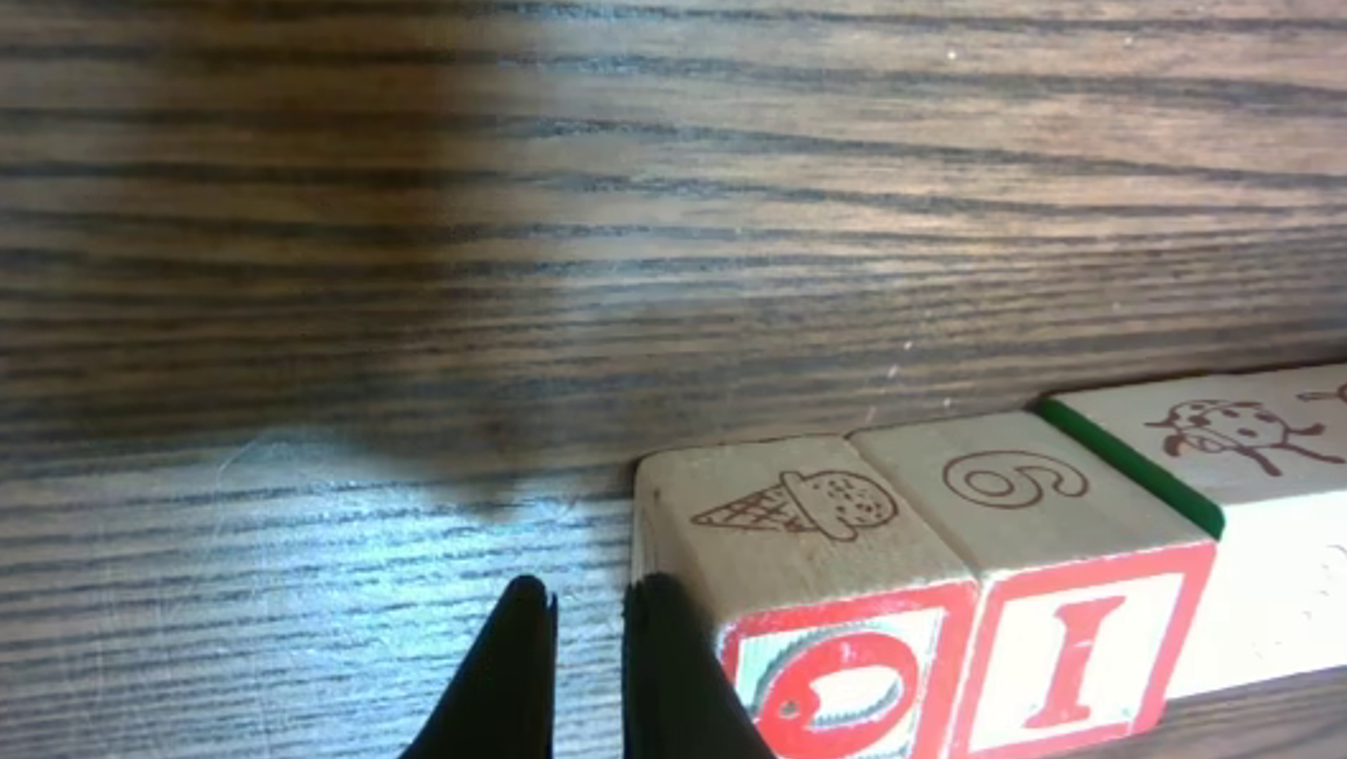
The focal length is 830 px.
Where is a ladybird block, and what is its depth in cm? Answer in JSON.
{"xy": [1256, 454], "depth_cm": 10.2}
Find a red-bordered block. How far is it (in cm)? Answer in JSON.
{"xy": [844, 668], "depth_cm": 8.7}
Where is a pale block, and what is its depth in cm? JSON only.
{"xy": [833, 589], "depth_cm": 8.5}
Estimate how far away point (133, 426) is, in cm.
9.2
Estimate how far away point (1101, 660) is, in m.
0.094
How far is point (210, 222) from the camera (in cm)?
8.5
